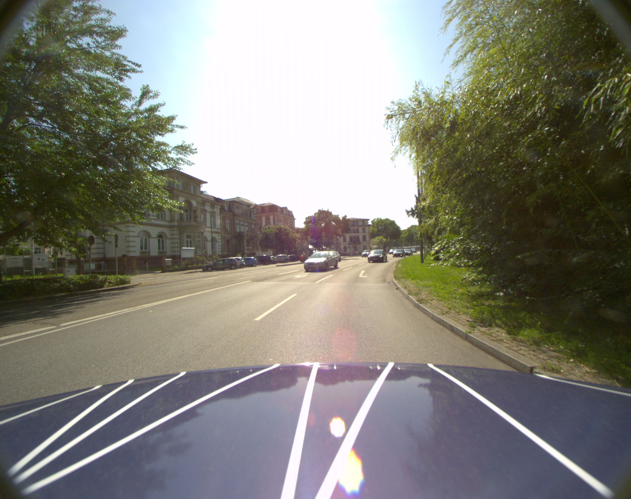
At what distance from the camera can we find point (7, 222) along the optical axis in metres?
11.4

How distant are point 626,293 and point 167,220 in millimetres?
39588

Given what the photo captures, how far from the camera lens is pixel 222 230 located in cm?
4400

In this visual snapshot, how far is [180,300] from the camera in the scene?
8491mm

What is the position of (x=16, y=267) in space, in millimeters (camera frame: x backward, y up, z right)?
(-14969, -1038, -20298)

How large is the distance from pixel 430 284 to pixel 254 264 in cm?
2774

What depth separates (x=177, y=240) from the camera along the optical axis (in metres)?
32.8

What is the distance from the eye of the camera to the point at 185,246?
109ft

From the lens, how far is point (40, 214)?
34.3ft

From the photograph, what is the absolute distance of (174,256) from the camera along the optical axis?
107 feet

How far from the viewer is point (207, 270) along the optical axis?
1031 inches

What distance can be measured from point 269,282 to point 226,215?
3827 cm

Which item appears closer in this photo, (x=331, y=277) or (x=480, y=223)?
(x=480, y=223)

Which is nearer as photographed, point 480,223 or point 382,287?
point 480,223

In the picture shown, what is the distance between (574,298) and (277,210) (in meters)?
73.4

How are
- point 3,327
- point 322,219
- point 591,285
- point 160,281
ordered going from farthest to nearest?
1. point 322,219
2. point 160,281
3. point 3,327
4. point 591,285

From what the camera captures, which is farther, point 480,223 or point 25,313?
point 25,313

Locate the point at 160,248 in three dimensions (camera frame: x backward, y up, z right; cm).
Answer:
(-3345, 51, -2364)

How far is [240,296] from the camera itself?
859 centimetres

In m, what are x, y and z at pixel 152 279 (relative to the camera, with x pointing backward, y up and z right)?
(-19.25, -2.40, -14.31)

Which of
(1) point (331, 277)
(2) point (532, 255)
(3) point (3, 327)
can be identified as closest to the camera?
(2) point (532, 255)

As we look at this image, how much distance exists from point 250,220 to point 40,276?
125ft

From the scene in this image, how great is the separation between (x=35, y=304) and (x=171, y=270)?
17476 millimetres
